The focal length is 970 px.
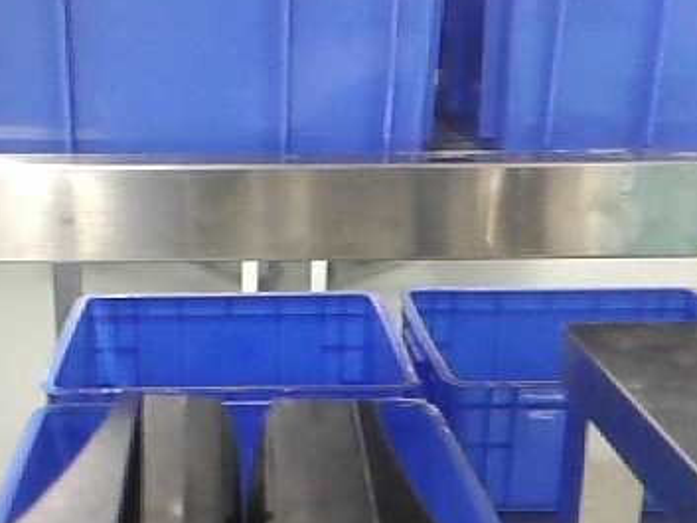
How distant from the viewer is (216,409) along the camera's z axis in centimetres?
11.5

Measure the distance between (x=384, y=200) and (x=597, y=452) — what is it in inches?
7.85

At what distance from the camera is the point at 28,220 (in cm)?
55.9

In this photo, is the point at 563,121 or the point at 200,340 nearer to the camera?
the point at 563,121

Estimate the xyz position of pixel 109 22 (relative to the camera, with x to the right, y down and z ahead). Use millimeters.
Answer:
(-145, -146, 584)

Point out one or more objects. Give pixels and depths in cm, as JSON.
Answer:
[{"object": "blue plastic crates", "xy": [178, 12], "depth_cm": 58.8}]

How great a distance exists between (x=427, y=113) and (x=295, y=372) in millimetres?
794

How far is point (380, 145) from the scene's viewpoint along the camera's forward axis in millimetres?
629

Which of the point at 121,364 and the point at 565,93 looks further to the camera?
the point at 121,364

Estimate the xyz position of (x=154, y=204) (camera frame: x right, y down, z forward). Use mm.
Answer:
(-114, -34, 567)

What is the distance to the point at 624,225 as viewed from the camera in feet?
2.004

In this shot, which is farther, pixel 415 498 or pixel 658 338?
pixel 658 338

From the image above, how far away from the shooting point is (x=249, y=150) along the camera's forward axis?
24.43 inches

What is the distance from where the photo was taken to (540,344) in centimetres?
150.4

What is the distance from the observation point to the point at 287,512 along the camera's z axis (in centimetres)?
9.3

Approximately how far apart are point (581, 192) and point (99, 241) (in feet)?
0.935

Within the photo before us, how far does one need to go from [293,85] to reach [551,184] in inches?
6.51

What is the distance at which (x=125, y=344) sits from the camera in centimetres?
132.4
